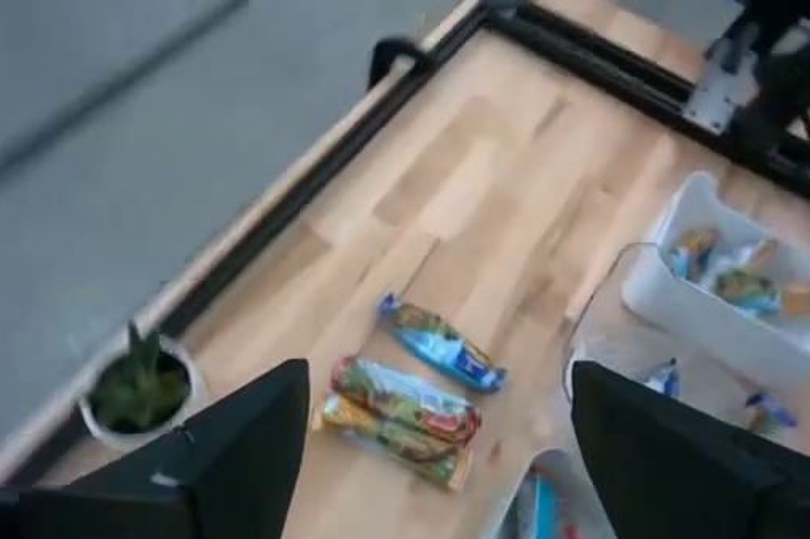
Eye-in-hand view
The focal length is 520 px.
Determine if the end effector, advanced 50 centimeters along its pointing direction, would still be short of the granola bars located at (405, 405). Nope
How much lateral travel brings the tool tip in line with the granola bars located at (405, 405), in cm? Left by 0.1 centimeters
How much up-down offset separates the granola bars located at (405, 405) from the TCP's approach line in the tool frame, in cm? Down by 17.7 centimeters
